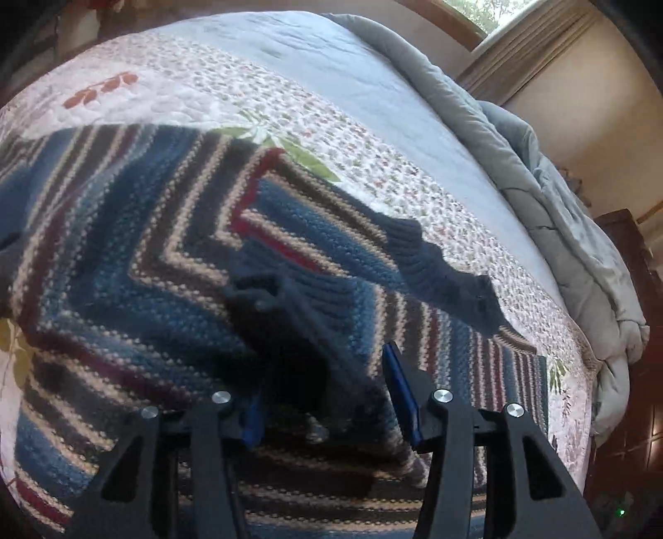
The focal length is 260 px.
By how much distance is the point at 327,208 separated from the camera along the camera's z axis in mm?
187

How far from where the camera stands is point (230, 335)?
0.111 meters

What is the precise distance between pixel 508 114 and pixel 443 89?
0.357 metres

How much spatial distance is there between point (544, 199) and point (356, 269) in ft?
2.307

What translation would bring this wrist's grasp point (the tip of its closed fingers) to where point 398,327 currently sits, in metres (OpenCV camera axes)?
(0.043, -0.007, 0.029)

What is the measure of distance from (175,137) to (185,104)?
0.086 metres

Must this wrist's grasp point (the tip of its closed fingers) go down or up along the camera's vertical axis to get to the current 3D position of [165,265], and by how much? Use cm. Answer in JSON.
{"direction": "up", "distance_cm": 4.4}

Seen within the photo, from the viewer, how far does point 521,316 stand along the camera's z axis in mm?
315

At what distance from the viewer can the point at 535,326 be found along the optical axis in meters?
0.330

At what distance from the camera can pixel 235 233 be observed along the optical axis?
140 millimetres

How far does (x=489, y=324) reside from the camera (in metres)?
0.232

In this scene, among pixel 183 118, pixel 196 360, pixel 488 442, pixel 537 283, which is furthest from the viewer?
pixel 537 283

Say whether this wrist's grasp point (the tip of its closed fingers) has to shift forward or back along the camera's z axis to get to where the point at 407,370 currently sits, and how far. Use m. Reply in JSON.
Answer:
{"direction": "back", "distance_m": 0.035}

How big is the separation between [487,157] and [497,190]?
0.361 ft

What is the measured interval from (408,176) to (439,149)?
0.236m

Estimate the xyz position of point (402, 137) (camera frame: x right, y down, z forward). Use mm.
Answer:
(128, -264, 397)

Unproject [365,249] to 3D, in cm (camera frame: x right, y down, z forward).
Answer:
(2.6, -2.6, 19.1)

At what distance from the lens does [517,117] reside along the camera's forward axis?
2.084 ft

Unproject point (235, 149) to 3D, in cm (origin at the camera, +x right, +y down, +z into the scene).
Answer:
(-7.1, -10.0, 16.2)

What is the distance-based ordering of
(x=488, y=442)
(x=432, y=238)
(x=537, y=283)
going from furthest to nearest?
(x=537, y=283), (x=432, y=238), (x=488, y=442)

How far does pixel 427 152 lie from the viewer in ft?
1.384

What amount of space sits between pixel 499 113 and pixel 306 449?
1183 millimetres

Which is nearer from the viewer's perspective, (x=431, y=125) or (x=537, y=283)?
(x=537, y=283)

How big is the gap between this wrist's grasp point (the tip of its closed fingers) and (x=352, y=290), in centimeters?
4.2

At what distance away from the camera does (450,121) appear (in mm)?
606

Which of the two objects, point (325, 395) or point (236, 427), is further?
point (325, 395)

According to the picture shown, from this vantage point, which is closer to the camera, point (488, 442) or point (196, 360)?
point (488, 442)
